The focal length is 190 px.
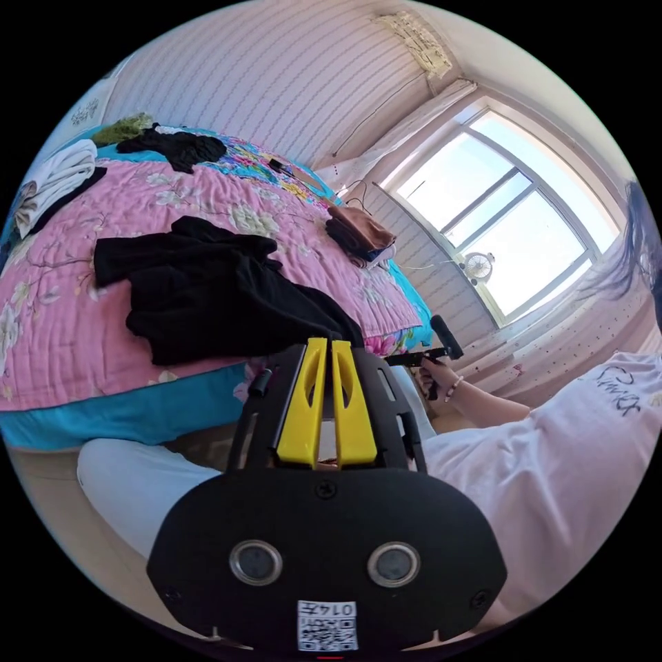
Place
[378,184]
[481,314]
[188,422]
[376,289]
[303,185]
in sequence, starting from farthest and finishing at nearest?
[378,184]
[481,314]
[303,185]
[376,289]
[188,422]

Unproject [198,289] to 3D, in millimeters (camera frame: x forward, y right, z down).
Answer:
(299, -247, -90)

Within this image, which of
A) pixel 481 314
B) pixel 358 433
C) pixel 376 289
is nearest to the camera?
pixel 358 433

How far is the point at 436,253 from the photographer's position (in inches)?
65.38

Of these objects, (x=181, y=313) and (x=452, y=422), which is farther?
(x=452, y=422)

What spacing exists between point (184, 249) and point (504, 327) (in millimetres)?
2050

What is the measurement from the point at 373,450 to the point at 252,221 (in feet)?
2.37

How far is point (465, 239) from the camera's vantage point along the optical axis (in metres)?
1.59

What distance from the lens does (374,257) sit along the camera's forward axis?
865 mm

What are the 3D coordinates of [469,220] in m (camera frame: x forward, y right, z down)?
(1.526, 1.428, -1.246)

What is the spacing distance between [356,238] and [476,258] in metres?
1.42

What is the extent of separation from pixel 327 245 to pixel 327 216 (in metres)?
0.45

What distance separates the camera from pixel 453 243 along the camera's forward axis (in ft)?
5.62

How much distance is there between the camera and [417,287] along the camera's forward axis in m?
1.84

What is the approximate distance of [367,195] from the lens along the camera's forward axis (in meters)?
2.01

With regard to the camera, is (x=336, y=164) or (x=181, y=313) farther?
(x=336, y=164)

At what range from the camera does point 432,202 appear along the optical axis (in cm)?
172.1

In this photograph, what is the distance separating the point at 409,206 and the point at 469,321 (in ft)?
4.79

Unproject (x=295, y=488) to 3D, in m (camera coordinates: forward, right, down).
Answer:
(0.046, -0.011, 0.043)

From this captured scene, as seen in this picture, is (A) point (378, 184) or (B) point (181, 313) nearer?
(B) point (181, 313)

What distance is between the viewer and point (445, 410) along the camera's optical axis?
5.794 ft

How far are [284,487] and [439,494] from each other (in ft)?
0.15

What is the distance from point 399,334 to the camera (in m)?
0.79
